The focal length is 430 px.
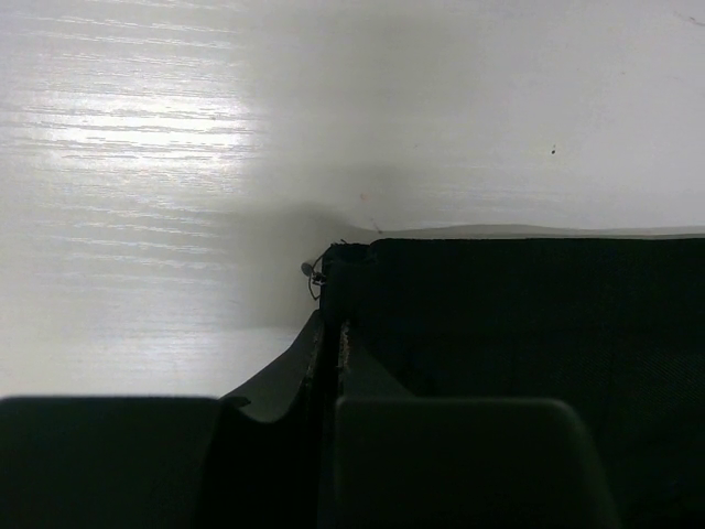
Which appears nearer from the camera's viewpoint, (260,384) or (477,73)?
(260,384)

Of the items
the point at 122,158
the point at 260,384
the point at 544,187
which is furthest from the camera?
the point at 544,187

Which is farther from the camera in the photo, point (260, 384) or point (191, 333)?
point (191, 333)

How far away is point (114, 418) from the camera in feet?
0.108

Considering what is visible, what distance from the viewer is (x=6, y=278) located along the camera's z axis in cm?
13.7

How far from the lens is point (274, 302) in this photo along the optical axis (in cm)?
15.1

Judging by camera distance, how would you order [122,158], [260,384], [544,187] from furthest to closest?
[544,187]
[122,158]
[260,384]

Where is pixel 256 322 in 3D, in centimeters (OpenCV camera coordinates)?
(-3.4, 1.9, 15.3)

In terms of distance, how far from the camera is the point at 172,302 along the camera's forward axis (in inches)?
5.78

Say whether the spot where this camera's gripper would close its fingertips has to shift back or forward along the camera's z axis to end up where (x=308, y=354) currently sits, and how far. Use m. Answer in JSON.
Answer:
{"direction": "back", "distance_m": 0.047}

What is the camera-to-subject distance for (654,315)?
0.167 m

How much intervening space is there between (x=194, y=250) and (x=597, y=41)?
0.145 metres

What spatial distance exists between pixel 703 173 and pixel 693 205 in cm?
1.2

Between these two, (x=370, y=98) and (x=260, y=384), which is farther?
(x=370, y=98)

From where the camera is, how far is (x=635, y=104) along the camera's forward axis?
14.3cm

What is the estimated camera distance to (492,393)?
0.167m

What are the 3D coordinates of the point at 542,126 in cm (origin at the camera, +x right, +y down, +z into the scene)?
(6.3, -4.7, 14.2)

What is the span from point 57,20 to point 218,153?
2.07 inches

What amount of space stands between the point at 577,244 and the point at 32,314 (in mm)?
190

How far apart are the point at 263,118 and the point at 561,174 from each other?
0.101 metres

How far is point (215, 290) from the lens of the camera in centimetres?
14.7

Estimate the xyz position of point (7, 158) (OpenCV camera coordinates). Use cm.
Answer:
(-10.1, -3.2, 12.6)

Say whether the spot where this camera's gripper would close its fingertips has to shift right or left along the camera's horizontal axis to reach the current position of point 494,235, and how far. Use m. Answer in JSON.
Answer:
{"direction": "right", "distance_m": 0.056}

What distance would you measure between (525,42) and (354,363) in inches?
4.38

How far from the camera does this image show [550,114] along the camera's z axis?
0.141 m

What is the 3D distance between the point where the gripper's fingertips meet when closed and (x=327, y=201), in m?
0.039

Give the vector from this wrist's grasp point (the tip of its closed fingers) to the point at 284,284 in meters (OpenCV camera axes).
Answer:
(-0.017, -0.011, 0.000)
